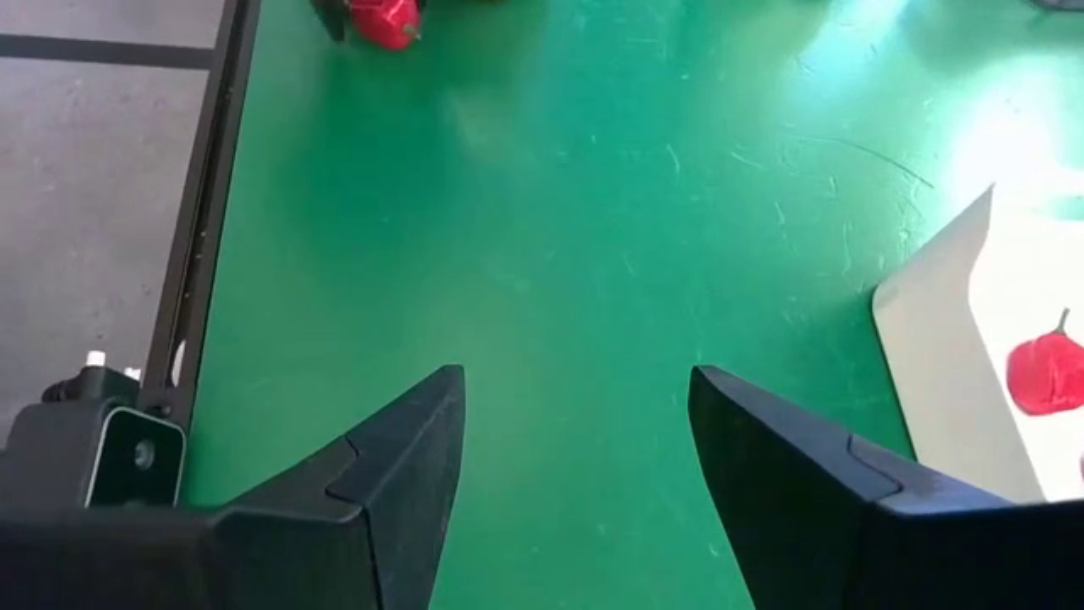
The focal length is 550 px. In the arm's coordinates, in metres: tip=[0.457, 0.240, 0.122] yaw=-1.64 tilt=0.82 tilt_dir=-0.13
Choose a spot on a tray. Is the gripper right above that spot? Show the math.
Tray: at (940, 322)
Spot straight below the gripper: (542, 490)
Offset right in the image ≈ 0.167 m
Offset up in the image ≈ 0.066 m
Image right, in the arm's axes = (cos(yaw), sin(yaw)) = (cos(-1.64), sin(-1.64)) = (-0.069, -0.998)
Image up, in the arm's axes = (-sin(yaw), cos(yaw)) = (0.998, -0.069)
Move = offset right · image right + offset up · image up = 0.167 · (-0.069, -0.998) + 0.066 · (0.998, -0.069) = (0.054, -0.171) m
Target = tip + move = (0.457, 0.240) + (0.054, -0.171) = (0.511, 0.069) m
Distance to move = √(0.054² + (-0.171)²) = 0.179 m
Lined up (within 0.02 m)? 0.179 ≥ 0.02, so no
